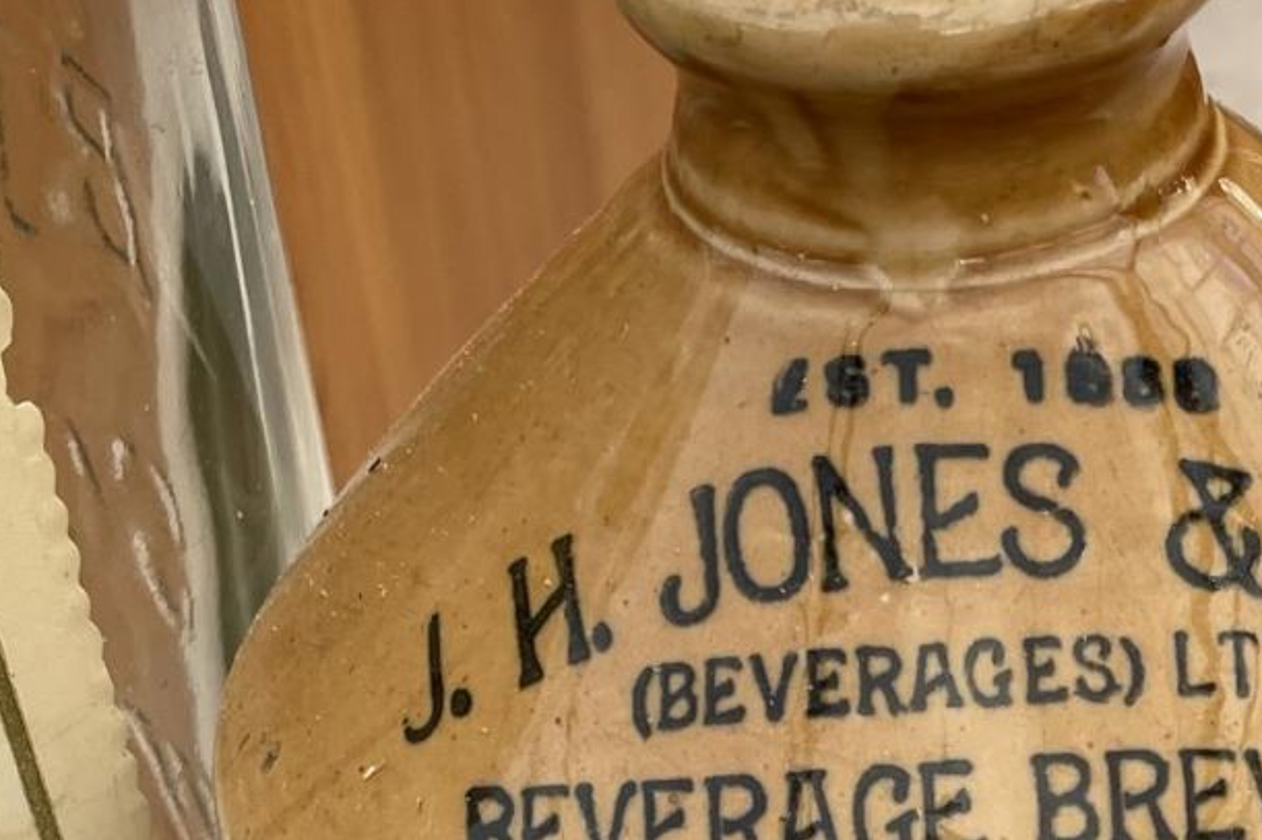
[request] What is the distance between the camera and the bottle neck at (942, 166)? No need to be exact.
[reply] around 56 cm
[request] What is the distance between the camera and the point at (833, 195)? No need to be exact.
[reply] around 56 cm
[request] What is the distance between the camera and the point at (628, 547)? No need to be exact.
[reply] around 57 cm
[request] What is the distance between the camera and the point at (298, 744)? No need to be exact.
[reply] around 60 cm
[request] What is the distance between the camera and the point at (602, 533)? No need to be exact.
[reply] around 57 cm
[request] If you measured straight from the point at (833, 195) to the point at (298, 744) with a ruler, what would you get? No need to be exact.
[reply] around 9 cm
